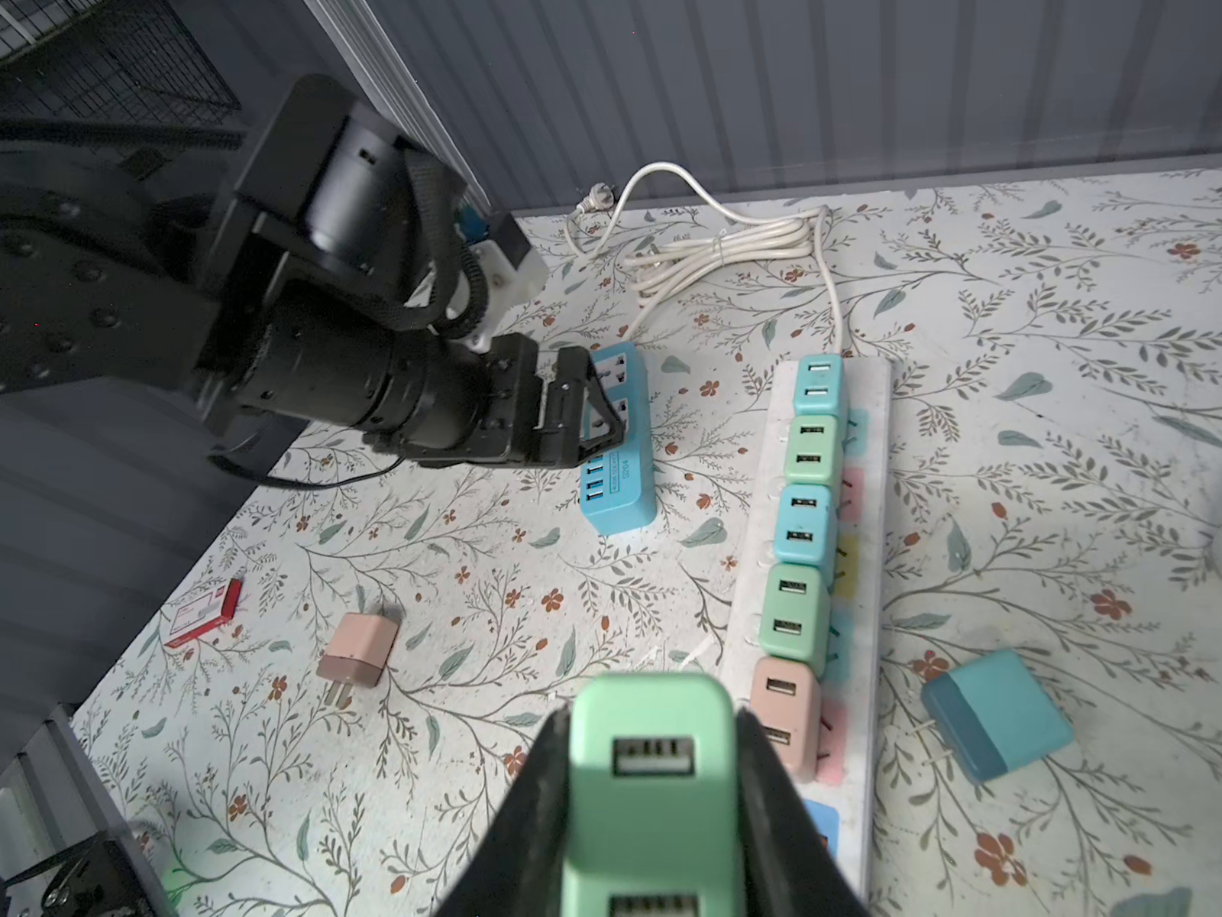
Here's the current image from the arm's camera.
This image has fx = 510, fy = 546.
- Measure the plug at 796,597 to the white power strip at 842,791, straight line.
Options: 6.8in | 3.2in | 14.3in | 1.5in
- 3.2in
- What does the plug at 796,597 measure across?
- 1.2in
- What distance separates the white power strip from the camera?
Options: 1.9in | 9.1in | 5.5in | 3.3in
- 9.1in
